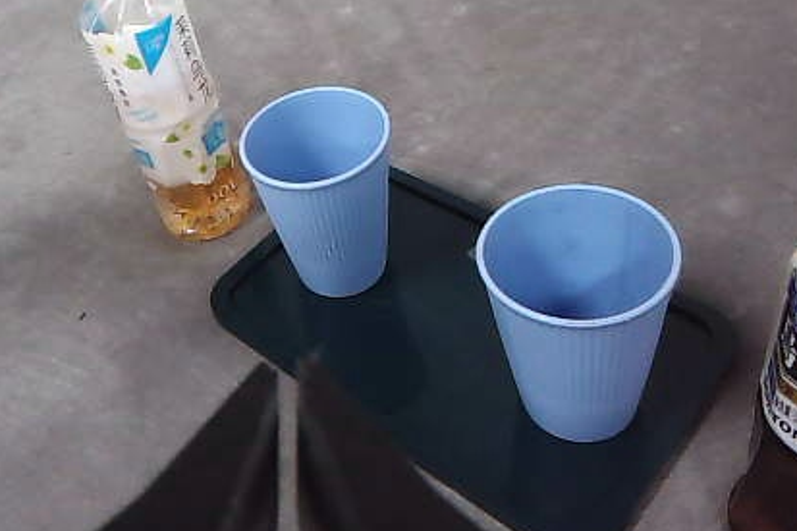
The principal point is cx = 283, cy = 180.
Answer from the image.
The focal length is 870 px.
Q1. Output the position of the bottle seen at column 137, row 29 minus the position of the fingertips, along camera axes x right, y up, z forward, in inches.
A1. (-3.2, 4.4, 13.8)

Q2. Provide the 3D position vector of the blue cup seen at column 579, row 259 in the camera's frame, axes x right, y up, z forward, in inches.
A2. (5.7, -1.5, 16.7)

